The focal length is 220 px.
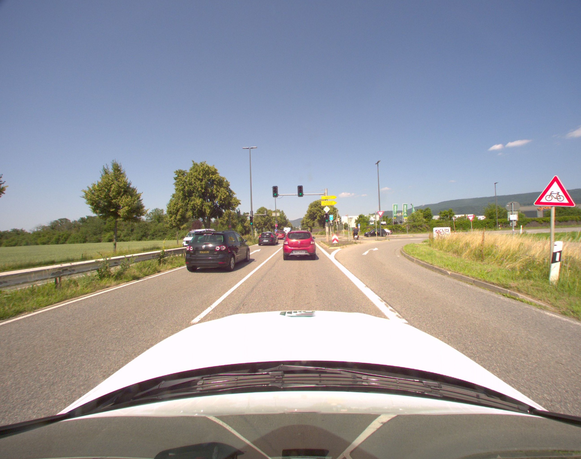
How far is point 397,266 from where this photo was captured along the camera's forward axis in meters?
8.85

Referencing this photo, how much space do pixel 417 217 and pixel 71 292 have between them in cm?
6243

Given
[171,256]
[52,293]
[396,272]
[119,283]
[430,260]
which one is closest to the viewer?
[52,293]

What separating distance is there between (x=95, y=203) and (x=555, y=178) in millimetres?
32063

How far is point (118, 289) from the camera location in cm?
584

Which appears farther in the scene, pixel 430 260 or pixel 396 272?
pixel 430 260

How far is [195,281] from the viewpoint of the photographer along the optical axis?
6.75 metres

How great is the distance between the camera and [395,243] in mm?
22403

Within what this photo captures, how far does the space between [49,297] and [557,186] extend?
1212 cm

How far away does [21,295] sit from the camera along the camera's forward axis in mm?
4976

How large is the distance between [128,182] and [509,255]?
33.0 meters

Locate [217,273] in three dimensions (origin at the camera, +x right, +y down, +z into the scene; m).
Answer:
(-2.80, 1.63, 7.95)

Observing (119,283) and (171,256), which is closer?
(119,283)

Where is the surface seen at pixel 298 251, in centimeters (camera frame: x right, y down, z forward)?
(19, 115, 1081)

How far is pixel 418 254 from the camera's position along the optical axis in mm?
10878

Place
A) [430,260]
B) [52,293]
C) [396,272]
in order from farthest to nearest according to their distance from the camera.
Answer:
[430,260] → [396,272] → [52,293]

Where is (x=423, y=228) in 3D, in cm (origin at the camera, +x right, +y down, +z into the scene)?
(3027, 5, 5090)

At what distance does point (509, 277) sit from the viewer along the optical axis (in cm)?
568

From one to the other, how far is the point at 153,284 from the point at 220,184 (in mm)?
45806

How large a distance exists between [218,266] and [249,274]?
1.10m

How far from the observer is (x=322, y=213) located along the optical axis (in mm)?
75914

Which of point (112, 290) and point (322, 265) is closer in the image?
point (112, 290)

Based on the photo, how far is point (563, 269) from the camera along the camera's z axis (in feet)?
15.5
